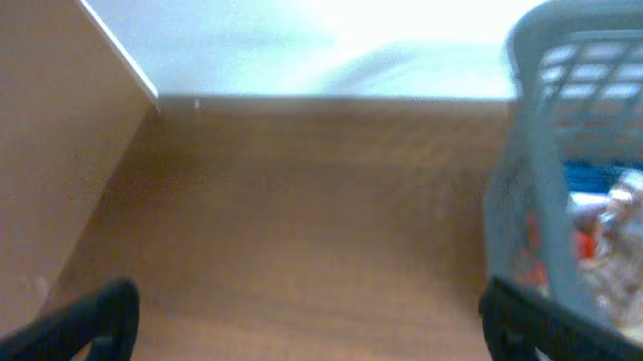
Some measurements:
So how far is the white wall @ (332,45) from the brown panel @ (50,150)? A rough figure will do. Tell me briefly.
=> approx 47 cm
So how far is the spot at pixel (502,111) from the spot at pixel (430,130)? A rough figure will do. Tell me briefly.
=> approx 13 cm
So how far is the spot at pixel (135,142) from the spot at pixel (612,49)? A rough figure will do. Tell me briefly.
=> approx 74 cm
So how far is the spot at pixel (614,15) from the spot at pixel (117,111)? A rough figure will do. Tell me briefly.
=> approx 72 cm
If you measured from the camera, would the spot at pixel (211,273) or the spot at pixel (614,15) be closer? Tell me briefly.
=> The spot at pixel (614,15) is closer to the camera.
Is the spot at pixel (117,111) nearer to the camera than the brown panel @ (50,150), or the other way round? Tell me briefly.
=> Should be the brown panel @ (50,150).
